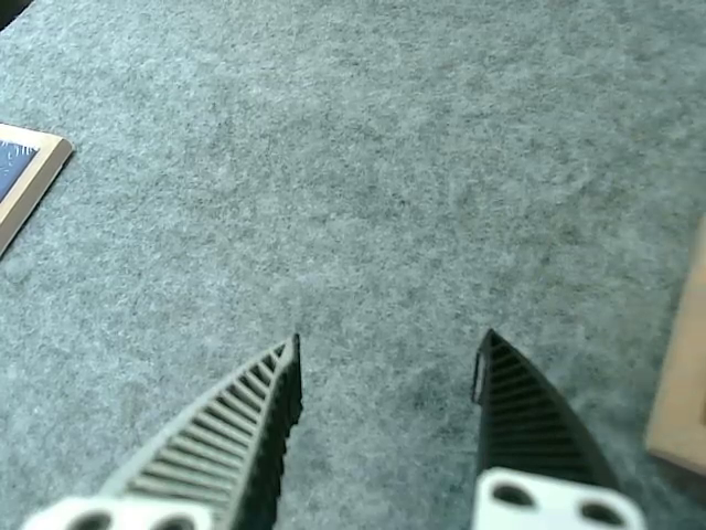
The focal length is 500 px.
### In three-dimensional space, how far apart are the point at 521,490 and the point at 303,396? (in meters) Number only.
0.090

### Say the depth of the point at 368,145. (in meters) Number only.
0.189

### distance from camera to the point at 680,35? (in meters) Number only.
0.179

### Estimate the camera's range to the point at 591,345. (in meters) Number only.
0.142

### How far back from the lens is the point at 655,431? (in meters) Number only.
0.128

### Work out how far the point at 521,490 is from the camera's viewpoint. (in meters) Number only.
0.072

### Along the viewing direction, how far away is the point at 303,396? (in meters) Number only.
0.153

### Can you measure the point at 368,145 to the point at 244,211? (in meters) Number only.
0.054

